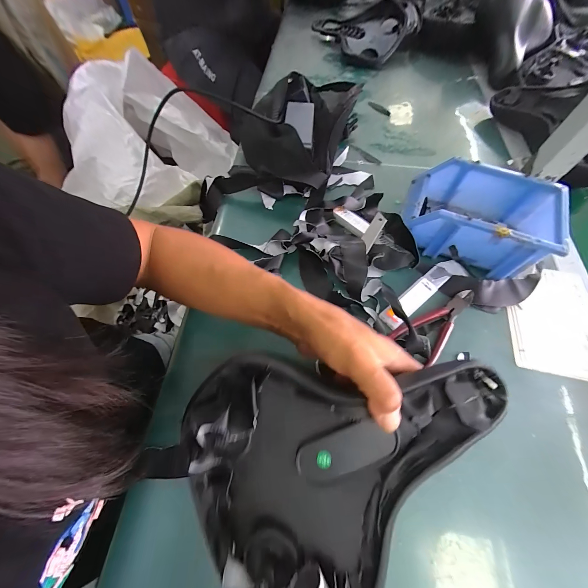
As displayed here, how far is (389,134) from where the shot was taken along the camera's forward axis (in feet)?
1.71

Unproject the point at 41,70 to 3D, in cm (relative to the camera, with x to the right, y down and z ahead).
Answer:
(-98.4, -87.2, 101.7)

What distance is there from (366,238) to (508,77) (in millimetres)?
617

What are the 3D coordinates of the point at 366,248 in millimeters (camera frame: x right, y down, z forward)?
(99, -62, 360)

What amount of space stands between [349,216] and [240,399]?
11.97 inches

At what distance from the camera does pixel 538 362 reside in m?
0.31

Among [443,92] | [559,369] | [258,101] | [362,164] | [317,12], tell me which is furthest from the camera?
[317,12]

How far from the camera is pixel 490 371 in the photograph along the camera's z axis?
192mm

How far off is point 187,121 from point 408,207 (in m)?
1.06

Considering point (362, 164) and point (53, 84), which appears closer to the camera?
point (362, 164)

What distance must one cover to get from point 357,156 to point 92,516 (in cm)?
57.6

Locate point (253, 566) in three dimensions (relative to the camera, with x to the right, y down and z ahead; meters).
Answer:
(-0.028, 0.188, 0.181)

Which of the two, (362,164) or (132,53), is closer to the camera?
(362,164)

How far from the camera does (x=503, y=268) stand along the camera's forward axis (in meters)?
0.34

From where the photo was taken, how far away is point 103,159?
893 millimetres

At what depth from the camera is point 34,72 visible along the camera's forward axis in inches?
40.04

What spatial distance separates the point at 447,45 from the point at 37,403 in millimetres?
1122

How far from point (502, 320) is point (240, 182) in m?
0.42

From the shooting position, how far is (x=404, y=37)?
675mm

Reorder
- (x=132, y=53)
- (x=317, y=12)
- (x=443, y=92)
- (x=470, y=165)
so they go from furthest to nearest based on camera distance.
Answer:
(x=132, y=53), (x=317, y=12), (x=443, y=92), (x=470, y=165)

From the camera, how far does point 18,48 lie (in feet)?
3.14

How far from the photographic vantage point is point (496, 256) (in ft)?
1.12

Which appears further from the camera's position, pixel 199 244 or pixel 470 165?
pixel 470 165
